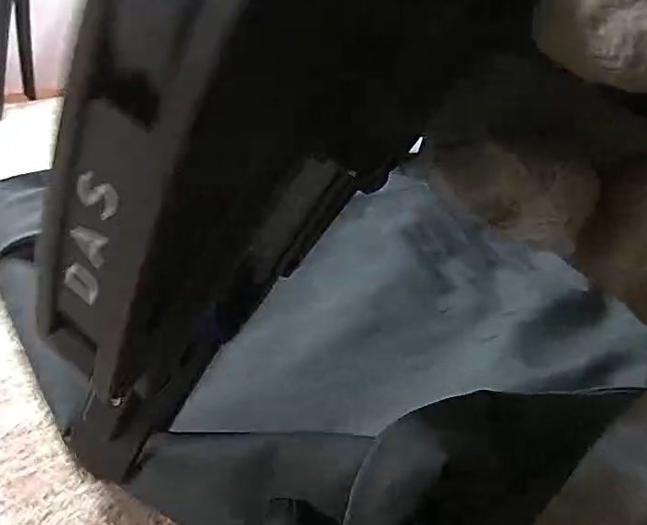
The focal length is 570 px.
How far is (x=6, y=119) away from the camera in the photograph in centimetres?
43.5

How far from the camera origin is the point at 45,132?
40.7cm

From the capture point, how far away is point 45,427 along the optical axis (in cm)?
16.1

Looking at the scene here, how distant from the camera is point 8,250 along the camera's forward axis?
216 millimetres

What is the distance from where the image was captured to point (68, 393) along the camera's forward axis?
164 millimetres

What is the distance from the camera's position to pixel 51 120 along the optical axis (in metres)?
0.439

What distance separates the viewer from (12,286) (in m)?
0.205

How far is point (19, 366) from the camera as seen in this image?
18.1 cm
